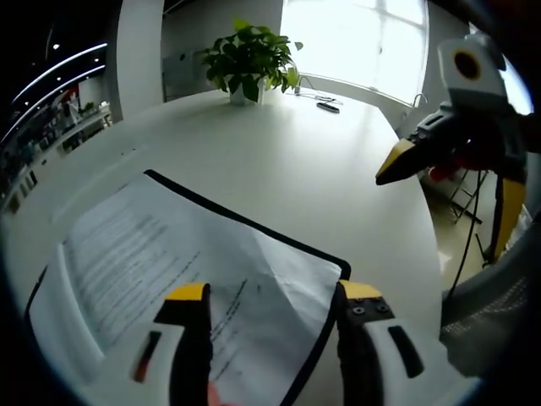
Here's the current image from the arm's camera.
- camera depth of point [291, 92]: 98.2 cm
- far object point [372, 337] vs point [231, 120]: point [231, 120]
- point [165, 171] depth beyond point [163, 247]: 10.5 cm
